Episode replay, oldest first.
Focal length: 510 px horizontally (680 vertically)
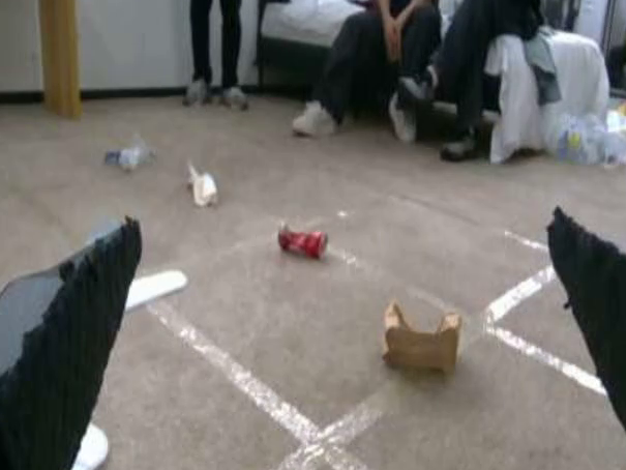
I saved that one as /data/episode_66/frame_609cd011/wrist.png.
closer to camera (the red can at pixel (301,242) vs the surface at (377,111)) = red can at pixel (301,242)
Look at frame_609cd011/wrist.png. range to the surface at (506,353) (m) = 1.1
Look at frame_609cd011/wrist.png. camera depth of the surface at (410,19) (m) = 2.9
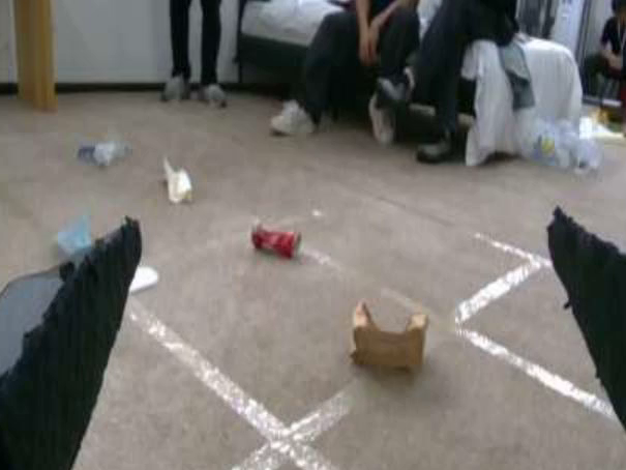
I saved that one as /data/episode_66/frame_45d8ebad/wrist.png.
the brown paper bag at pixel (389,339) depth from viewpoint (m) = 1.0
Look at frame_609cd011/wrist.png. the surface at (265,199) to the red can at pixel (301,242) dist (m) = 0.4
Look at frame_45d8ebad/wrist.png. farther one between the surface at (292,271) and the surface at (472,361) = surface at (292,271)
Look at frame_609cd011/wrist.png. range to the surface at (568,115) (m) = 3.0
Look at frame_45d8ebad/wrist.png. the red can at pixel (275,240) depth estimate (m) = 1.4
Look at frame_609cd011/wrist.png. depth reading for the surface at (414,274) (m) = 1.3
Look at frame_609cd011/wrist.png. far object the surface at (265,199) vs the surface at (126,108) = surface at (126,108)
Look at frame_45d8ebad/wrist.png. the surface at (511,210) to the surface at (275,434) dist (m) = 1.5
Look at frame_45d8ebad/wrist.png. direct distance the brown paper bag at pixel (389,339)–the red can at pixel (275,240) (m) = 0.5
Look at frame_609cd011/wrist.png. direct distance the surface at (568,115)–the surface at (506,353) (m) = 2.4
